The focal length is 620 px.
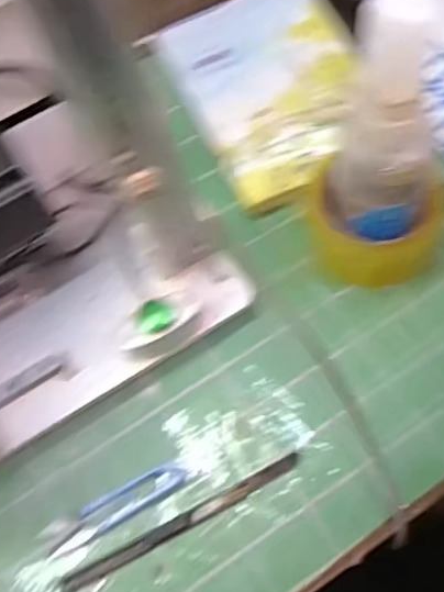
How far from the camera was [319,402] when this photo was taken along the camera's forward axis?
1.384 feet

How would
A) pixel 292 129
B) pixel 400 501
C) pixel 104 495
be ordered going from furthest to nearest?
1. pixel 292 129
2. pixel 104 495
3. pixel 400 501

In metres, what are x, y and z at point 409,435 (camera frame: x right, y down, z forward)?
(0.128, 0.096, 0.404)

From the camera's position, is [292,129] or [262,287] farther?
[292,129]

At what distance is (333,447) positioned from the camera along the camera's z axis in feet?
1.346

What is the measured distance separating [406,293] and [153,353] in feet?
0.628

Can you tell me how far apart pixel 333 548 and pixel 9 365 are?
260 mm

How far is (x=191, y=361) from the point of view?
1.495ft

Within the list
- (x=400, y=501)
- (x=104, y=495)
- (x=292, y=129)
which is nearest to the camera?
(x=400, y=501)

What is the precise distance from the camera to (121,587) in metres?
0.403

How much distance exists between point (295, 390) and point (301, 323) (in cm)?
4.9

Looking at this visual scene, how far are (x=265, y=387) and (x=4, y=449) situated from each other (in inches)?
7.13

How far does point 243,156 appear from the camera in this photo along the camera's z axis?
0.517m

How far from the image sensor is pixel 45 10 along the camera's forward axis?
0.281 meters

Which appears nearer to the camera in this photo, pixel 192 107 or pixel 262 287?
pixel 262 287

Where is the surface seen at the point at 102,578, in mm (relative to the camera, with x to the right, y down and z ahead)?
(-77, 185, 407)

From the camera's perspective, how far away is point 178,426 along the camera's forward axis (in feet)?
1.444

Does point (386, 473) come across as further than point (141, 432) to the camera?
No

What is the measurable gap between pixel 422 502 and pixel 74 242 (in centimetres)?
32.4

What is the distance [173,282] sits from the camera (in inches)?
18.05

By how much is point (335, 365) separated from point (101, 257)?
0.634 ft

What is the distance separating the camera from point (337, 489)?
401 mm

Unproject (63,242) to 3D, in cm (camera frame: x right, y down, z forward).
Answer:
(-11.9, -4.0, 50.3)
